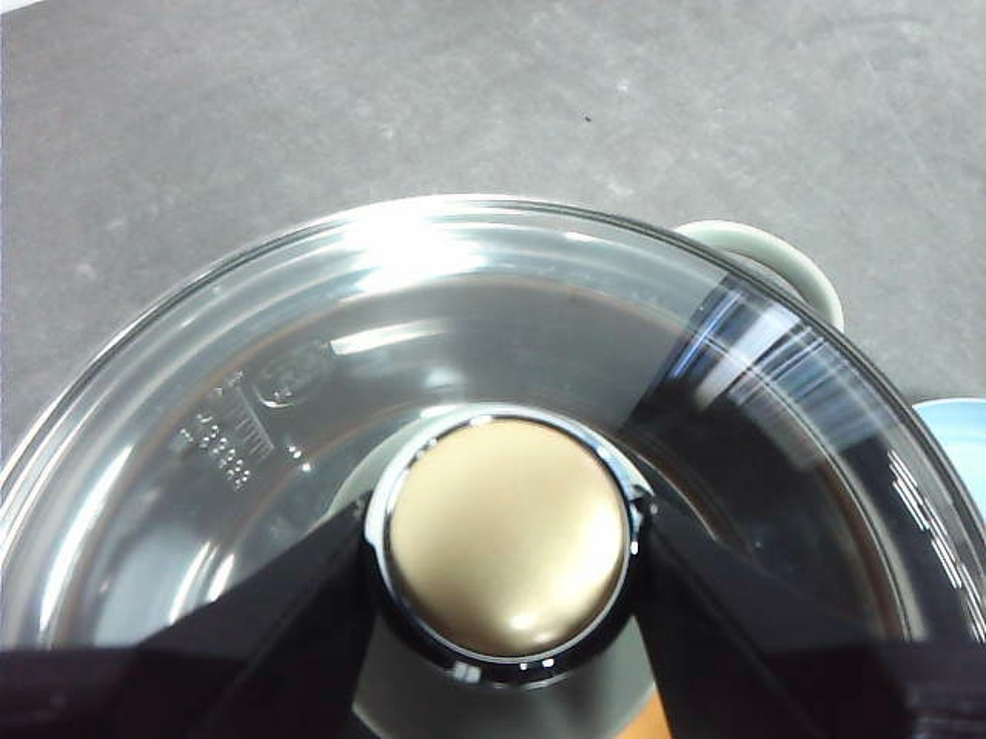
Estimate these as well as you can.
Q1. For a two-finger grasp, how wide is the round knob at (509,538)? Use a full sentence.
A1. The true width of the round knob at (509,538) is 1.4 in.

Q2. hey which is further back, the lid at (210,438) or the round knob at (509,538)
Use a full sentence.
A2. Of the lid at (210,438) and the round knob at (509,538), the more remote from the camera is the lid.

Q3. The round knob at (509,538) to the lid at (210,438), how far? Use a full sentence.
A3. In the real scene, the round knob at (509,538) and the lid at (210,438) are separated by 3.9 in, point to point.

